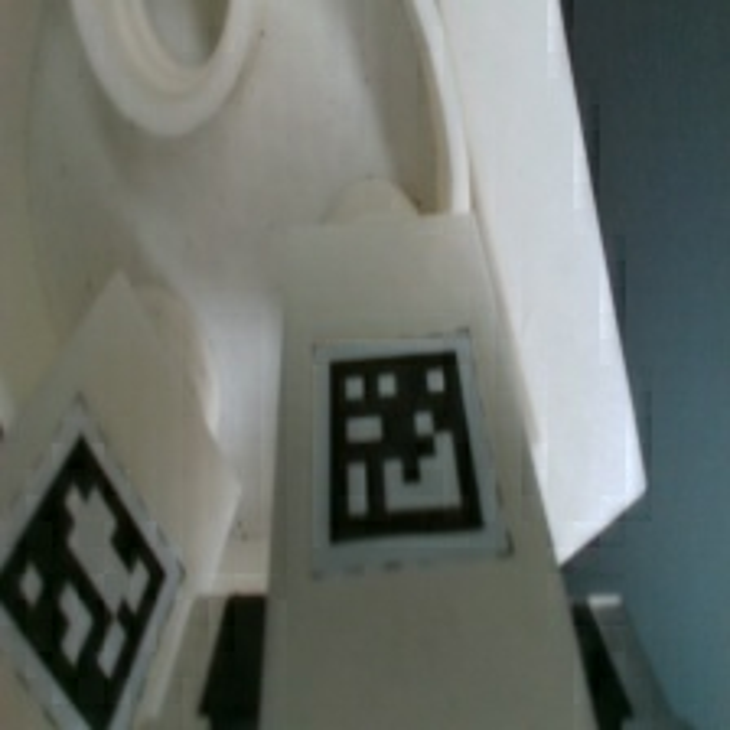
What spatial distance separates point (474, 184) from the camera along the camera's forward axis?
0.10 meters

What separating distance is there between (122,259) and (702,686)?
0.631 ft

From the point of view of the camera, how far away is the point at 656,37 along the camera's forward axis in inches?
4.99

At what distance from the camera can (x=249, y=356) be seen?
13.1 centimetres

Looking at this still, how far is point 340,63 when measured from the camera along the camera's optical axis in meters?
0.12

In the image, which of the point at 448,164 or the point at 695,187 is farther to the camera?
the point at 695,187

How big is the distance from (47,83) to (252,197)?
0.05 metres

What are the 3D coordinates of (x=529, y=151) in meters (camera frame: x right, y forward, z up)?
(0.031, 0.102, 0.023)

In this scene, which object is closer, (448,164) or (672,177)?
(448,164)

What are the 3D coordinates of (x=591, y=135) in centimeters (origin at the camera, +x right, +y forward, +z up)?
(5.6, 13.1, 3.2)

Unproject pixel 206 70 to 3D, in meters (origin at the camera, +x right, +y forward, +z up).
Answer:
(-0.036, 0.113, 0.036)

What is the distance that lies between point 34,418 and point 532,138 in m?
0.09

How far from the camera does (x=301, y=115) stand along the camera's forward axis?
11.9 cm

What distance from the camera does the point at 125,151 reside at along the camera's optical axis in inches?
4.69

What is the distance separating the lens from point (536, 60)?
0.322ft

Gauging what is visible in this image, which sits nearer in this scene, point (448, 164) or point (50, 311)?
point (448, 164)

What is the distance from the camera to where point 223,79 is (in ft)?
0.37

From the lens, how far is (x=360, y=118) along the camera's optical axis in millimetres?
119

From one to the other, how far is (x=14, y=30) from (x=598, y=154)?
0.13 meters
